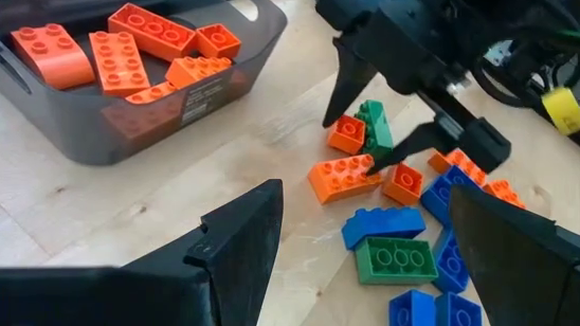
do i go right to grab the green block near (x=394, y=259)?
Yes.
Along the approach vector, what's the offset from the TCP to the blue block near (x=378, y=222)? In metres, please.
0.144
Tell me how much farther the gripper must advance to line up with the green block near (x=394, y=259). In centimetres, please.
13.2
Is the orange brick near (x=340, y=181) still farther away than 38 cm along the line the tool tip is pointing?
No.
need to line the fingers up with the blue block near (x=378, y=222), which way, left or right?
right
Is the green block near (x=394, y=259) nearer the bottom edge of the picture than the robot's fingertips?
Yes.
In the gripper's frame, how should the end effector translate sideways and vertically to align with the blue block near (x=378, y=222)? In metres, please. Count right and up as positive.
(0.025, -0.103)
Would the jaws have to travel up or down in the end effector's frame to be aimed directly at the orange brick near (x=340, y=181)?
down
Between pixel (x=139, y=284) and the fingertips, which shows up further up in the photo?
The fingertips.
